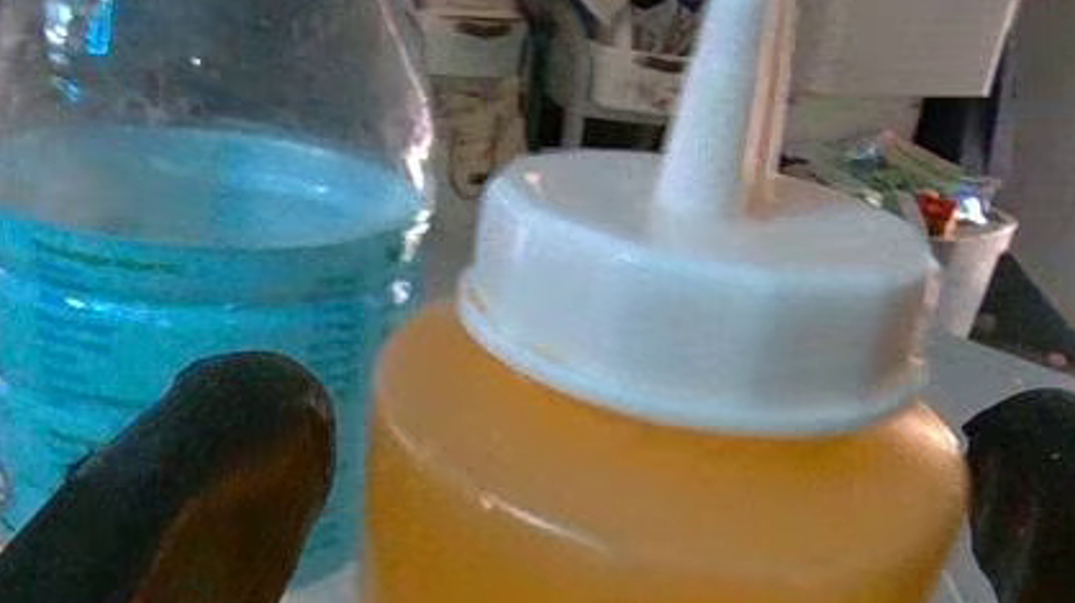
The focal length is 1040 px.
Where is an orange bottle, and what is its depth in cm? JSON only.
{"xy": [668, 488], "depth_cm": 7.3}
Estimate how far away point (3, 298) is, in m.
0.129
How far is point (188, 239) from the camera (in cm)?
12.7
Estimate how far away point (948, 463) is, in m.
0.084
